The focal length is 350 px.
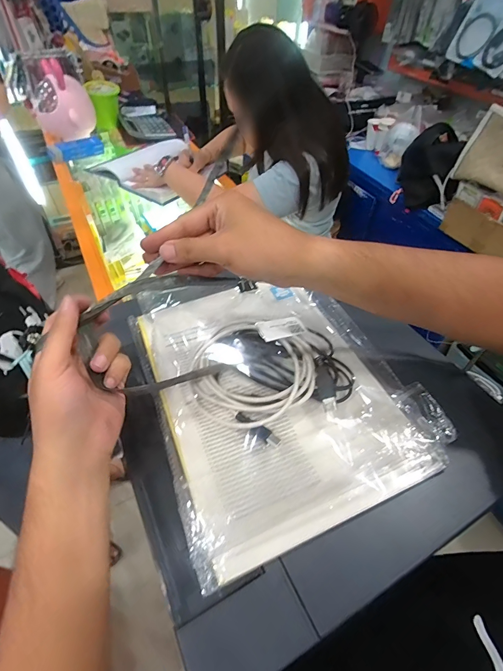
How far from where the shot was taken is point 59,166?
1.072 meters

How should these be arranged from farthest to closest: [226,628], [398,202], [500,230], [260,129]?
1. [398,202]
2. [500,230]
3. [260,129]
4. [226,628]

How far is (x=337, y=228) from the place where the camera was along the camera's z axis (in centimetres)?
173.8

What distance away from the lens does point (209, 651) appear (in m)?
0.234

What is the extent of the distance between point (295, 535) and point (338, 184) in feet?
2.773

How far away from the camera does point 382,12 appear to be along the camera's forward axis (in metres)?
1.723

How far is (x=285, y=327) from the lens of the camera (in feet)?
1.231

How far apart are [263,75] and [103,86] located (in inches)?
33.67

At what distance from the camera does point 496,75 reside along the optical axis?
4.023 ft

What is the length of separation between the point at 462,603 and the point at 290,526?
16.6 cm

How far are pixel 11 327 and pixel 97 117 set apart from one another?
102.9 cm

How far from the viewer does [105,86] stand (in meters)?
1.274

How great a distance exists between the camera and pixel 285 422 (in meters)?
0.339

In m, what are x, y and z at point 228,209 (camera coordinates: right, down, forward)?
(-0.020, -0.106, 0.291)

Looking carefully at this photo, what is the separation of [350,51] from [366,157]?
628 mm

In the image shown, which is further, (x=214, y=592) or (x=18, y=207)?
(x=18, y=207)

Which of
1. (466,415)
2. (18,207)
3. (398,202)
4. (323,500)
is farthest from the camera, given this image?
(18,207)

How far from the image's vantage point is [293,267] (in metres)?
0.287

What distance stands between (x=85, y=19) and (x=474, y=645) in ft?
7.827

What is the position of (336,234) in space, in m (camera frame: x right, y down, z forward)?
(0.426, -0.506, 1.730)

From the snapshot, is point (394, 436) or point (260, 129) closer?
point (394, 436)

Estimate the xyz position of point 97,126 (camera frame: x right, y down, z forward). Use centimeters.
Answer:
(-58.0, -78.5, 129.8)

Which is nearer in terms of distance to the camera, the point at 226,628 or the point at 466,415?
the point at 226,628
